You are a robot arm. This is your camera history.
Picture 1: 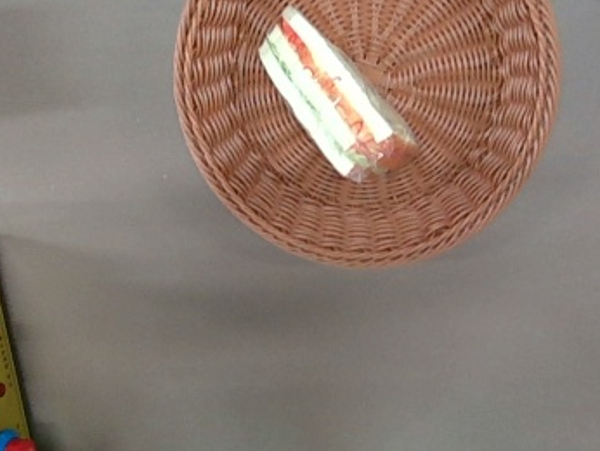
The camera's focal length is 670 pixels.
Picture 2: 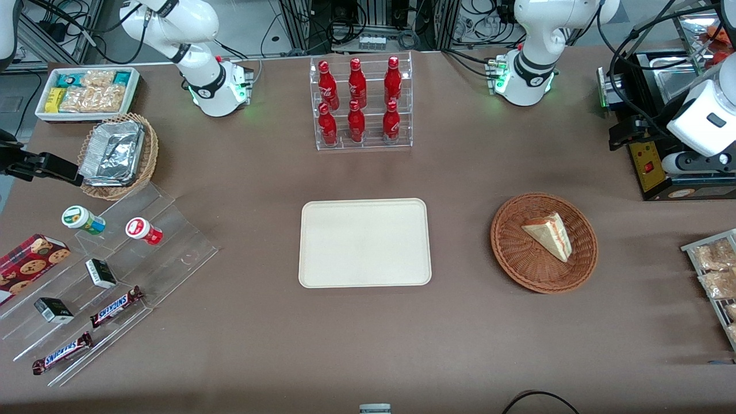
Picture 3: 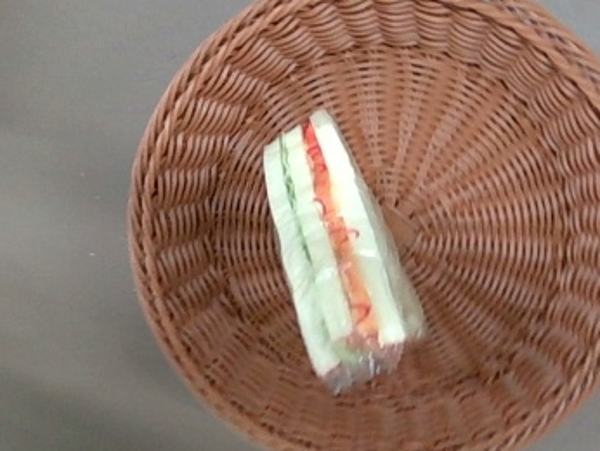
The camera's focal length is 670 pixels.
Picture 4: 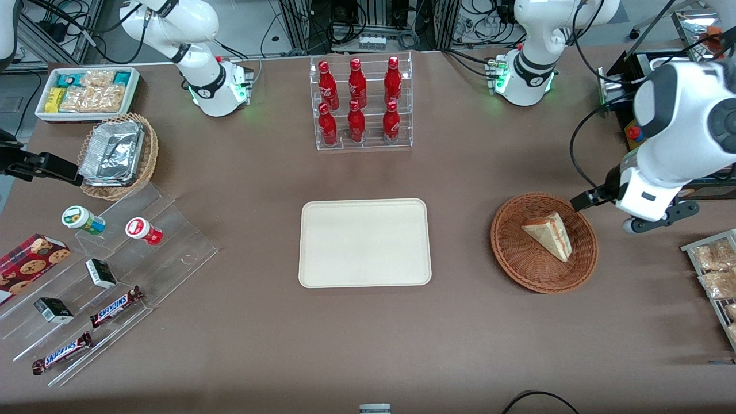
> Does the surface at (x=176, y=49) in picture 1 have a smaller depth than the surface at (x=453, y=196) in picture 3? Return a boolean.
false
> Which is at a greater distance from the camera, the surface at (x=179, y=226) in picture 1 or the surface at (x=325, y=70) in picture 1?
the surface at (x=179, y=226) in picture 1
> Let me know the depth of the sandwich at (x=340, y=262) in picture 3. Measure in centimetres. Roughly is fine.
approximately 33 centimeters
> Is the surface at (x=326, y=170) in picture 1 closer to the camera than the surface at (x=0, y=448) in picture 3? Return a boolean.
false
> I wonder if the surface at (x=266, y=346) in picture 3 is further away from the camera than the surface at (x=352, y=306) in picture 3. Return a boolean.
true
